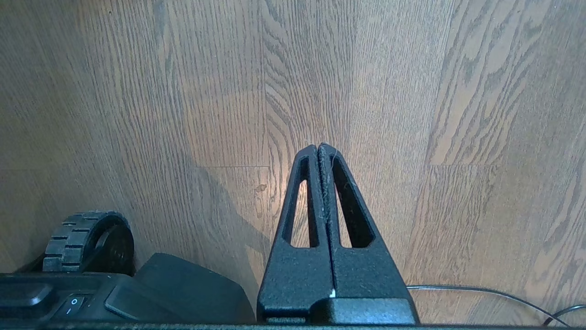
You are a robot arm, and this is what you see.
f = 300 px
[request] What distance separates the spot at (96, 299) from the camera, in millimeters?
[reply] 316 millimeters
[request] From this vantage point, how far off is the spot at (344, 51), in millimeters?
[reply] 397 millimeters
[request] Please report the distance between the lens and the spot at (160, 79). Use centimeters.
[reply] 41.7 centimeters
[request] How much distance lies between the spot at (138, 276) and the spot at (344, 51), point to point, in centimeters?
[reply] 43.4 centimeters
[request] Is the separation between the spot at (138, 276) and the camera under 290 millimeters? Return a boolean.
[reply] false
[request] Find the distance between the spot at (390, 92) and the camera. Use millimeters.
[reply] 417 millimeters
